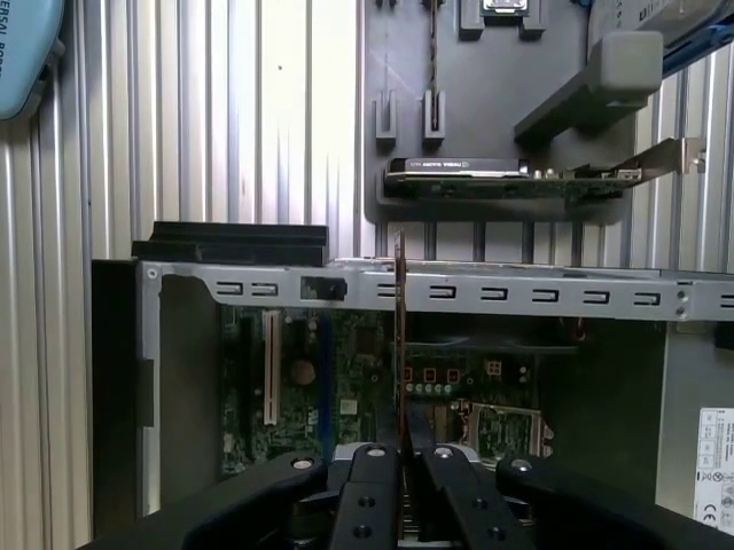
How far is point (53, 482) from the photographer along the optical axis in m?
0.370

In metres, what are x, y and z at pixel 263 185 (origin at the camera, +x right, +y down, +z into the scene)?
(-0.082, -0.075, 0.357)

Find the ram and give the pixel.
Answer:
(399, 331)

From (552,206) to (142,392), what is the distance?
1.017ft

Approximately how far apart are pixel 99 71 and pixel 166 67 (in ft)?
0.177

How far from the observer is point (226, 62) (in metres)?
0.352

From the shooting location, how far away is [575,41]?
344mm

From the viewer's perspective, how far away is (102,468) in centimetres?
20.1

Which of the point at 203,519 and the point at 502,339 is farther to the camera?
the point at 502,339

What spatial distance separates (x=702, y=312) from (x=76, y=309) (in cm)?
41.7

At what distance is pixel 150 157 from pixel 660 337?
14.34 inches

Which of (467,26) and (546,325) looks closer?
(546,325)

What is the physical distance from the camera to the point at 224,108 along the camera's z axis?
35.4 cm

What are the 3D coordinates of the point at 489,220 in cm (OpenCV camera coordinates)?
(9.6, -4.7, 35.9)

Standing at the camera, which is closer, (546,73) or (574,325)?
(574,325)

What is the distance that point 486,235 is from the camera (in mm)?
363

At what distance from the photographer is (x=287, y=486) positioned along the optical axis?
9.9 cm

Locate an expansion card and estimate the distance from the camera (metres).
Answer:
[504,171], 0.281 metres

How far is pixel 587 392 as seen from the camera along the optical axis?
0.285m
